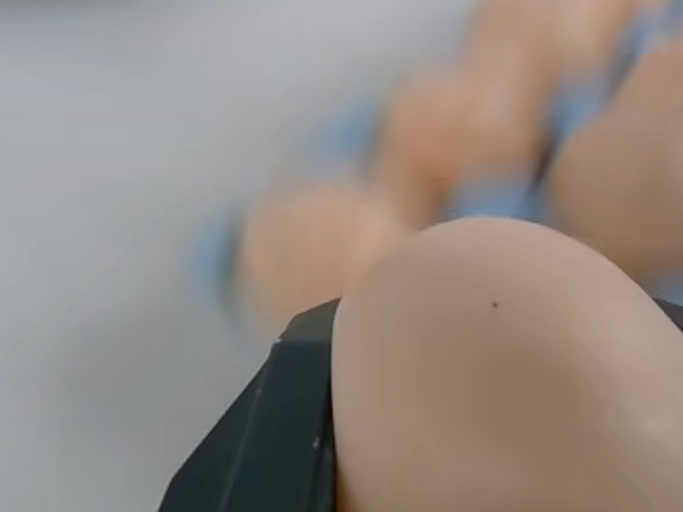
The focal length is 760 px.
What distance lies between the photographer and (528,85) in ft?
0.619

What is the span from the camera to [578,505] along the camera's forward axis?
5.7 centimetres

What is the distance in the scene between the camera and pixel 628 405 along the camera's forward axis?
2.33 inches

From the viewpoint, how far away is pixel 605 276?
0.070 m

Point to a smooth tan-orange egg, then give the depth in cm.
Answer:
(533, 460), 5.9 cm

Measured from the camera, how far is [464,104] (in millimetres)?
179

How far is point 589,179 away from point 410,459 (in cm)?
11.3

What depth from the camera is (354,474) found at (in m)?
0.065

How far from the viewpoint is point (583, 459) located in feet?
0.189

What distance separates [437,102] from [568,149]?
3.3cm

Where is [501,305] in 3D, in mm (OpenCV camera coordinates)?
(14, 4, 66)

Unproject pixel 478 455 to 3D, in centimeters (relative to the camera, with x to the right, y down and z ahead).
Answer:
(1.1, 1.6, 6.0)

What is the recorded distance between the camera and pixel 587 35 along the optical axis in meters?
0.199
